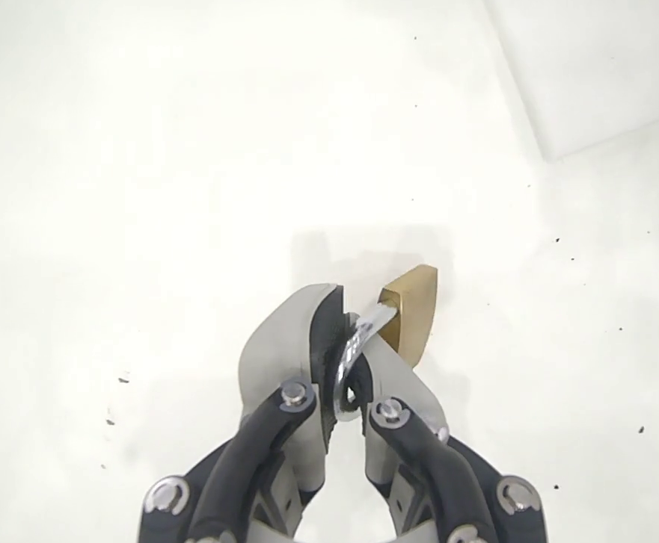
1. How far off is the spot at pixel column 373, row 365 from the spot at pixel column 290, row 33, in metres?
about 0.138 m
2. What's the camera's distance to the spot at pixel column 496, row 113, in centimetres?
about 15.0 cm
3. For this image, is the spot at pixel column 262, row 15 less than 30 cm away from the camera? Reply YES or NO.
YES
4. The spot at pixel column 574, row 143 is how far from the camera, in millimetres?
about 148 mm
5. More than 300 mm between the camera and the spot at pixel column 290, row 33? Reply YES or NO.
NO
